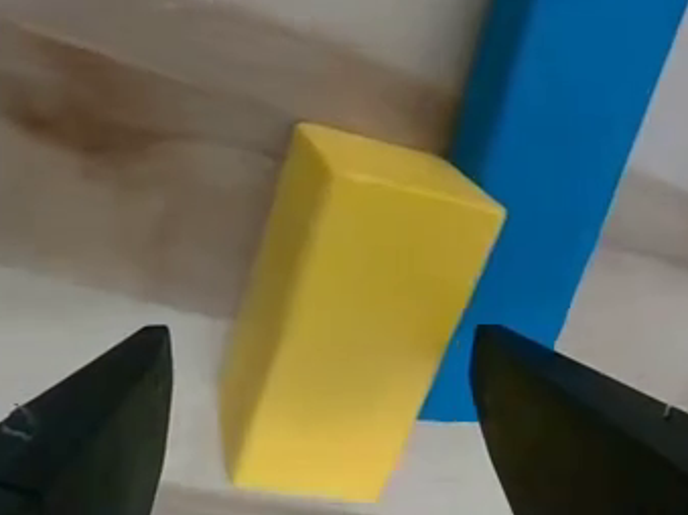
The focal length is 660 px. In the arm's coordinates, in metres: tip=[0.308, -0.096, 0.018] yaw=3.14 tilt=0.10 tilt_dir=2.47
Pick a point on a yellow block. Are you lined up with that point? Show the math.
Yellow block: pixel (354, 311)
Going straight down, the gripper lands at: (337, 349)
Error right in the picture ≈ 0.003 m
Error up in the picture ≈ 0.007 m
Picture right, in the arm's axes = (cos(yaw), sin(yaw)) = (cos(3.14), sin(3.14)) = (-1.000, 0.002)
Picture up, in the arm's axes = (-sin(yaw), cos(yaw)) = (-0.002, -1.000)
Move = error right × picture right + error up × picture up = 0.003 × (-1.000, 0.002) + 0.007 × (-0.002, -1.000) = (-0.003, -0.007) m
Target = tip + move = (0.308, -0.096) + (-0.003, -0.007) = (0.305, -0.103) m
Length of the move = √((-0.003)² + (-0.007)²) = 0.008 m
Lined up (within 0.02 m)? 0.008 < 0.02, so yes
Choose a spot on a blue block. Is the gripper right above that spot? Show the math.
Blue block: pixel (553, 151)
Going straight down, the gripper lands at: (337, 349)
Error right in the picture ≈ 0.041 m
Error up in the picture ≈ 0.029 m
Picture right, in the arm's axes = (cos(yaw), sin(yaw)) = (cos(3.14), sin(3.14)) = (-1.000, 0.002)
Picture up, in the arm's axes = (-sin(yaw), cos(yaw)) = (-0.002, -1.000)
Move = error right × picture right + error up × picture up = 0.041 × (-1.000, 0.002) + 0.029 × (-0.002, -1.000) = (-0.041, -0.029) m
Target = tip + move = (0.308, -0.096) + (-0.041, -0.029) = (0.267, -0.125) m
Length of the move = √((-0.041)² + (-0.029)²) = 0.050 m
Lined up (within 0.02 m)? 0.050 ≥ 0.02, so no
